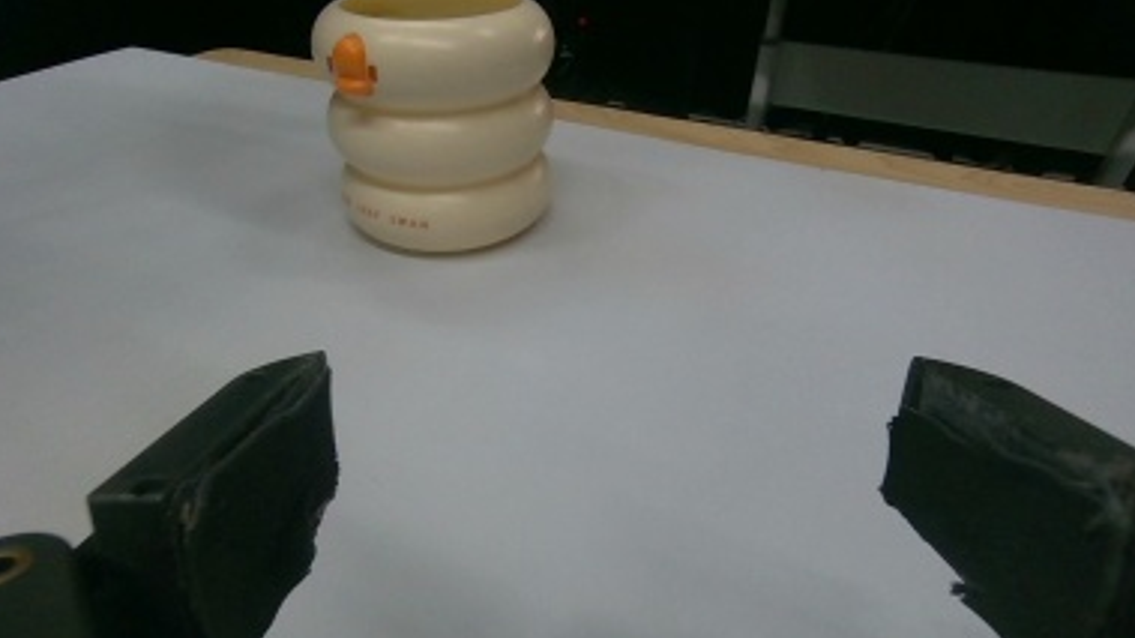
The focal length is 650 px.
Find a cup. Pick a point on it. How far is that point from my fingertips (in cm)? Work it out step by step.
Where the fingertips would meet: at (595, 390), depth ~ 11.2 cm
Cup: at (432, 61), depth ~ 24.5 cm
Ahead = object depth - fingertip depth = 24.5 - 11.2 = 13.3 cm
Right of the fingertips ~ -5.1 cm
Down from the fingertips ~ -11.6 cm
Total distance = sqrt(ahead**2 + right**2 + down**2) = sqrt(13.3**2 + (-5.1)**2 + (-11.6)**2) = 18.4 cm
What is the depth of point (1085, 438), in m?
0.067
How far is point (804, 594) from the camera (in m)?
0.170
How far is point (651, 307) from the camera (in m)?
0.270
